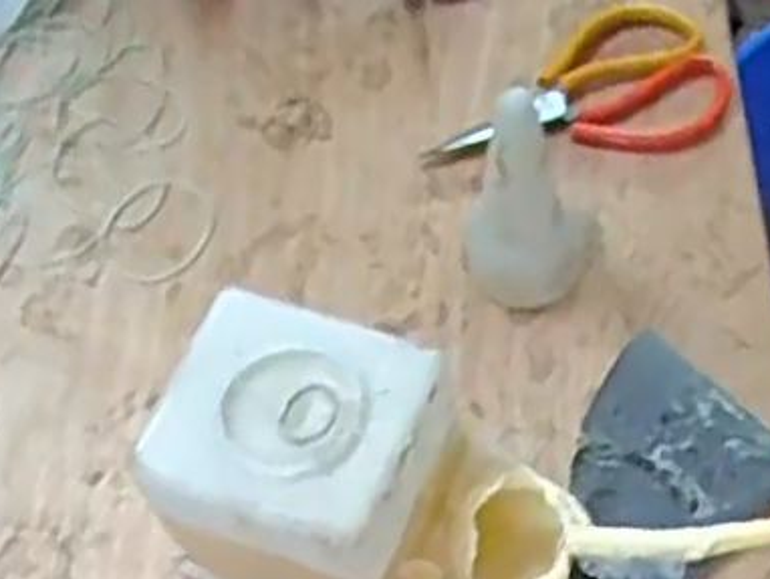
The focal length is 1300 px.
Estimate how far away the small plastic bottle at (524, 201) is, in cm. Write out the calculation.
Endpoints: (532, 90), (481, 291)
Real size ≈ 10.9 cm
Apparent size = √((532 - 481)² + (291 - 90)²) = 207 px
Depth = focal length · real size / apparent size = 1300 · 10.9 / 207 = 68.5 cm
